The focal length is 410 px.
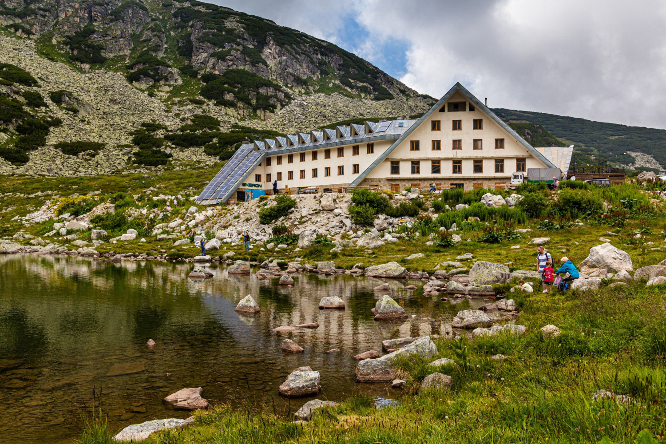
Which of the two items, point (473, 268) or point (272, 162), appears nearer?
point (473, 268)

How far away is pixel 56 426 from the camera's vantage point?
346 inches

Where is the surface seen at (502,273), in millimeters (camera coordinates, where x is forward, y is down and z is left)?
(24672, 3149, -10313)

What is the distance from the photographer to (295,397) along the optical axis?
9938 mm

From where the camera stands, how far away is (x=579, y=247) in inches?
1165

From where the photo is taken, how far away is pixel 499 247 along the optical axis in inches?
1393

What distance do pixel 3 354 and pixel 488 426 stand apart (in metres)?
15.6

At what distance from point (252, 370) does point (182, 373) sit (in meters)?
2.04

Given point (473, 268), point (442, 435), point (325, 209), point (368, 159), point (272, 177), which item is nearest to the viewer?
point (442, 435)

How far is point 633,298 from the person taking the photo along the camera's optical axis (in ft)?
43.4

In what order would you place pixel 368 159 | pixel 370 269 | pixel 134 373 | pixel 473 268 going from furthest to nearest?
pixel 368 159
pixel 370 269
pixel 473 268
pixel 134 373

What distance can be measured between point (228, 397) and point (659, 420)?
8.51 m

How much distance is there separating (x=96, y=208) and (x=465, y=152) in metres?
58.5

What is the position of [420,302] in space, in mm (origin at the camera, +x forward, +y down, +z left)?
(21250, 4226, -4598)

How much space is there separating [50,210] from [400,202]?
61.0 meters

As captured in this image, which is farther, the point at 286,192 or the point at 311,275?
the point at 286,192

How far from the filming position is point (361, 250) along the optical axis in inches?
1622

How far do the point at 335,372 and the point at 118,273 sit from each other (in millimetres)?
29192

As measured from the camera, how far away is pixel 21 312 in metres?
19.8

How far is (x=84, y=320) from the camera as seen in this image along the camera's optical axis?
1820cm

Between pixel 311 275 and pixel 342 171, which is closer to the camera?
pixel 311 275

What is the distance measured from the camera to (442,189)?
56531mm

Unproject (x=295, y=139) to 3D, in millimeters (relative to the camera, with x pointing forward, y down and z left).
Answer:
(72500, -14736, 6712)
